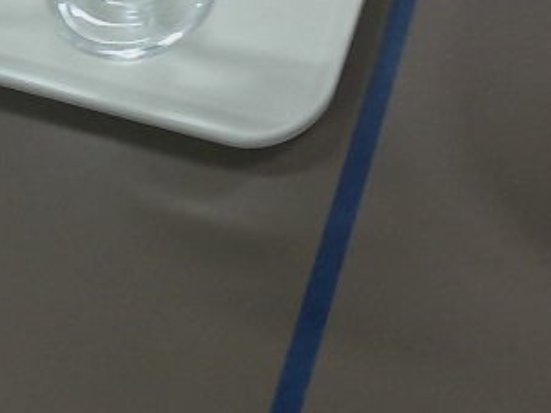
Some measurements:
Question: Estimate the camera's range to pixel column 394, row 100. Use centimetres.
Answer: 32.3 cm.

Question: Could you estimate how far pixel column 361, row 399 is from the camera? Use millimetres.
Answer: 286 mm.

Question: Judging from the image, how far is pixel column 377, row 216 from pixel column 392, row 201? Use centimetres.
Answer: 0.8 cm.

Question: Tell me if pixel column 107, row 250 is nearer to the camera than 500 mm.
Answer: Yes.

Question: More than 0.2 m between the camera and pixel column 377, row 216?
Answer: Yes.

